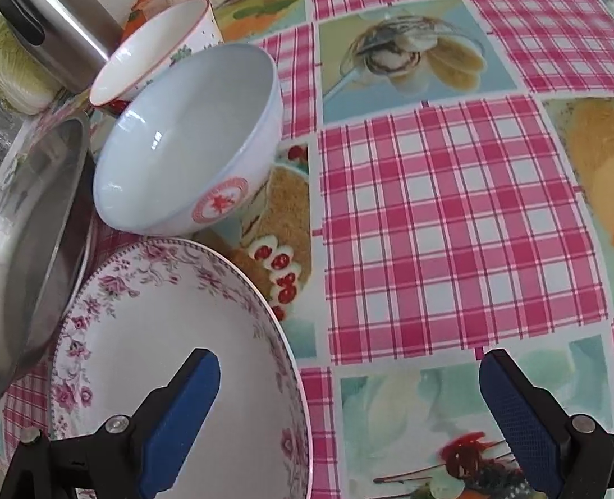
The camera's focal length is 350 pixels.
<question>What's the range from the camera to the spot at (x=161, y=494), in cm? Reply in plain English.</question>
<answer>I'd say 14.0 centimeters.</answer>
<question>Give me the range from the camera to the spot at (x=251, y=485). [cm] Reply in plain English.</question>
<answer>12.5 centimeters, roughly.</answer>
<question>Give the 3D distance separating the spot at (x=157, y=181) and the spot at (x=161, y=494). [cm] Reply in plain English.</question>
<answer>About 17.5 centimeters, straight-line.</answer>
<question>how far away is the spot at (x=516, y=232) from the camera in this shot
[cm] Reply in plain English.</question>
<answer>12.9 centimeters, roughly.</answer>
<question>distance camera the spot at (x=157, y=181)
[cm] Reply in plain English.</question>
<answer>The camera is 18.4 centimeters from the spot at (x=157, y=181).</answer>
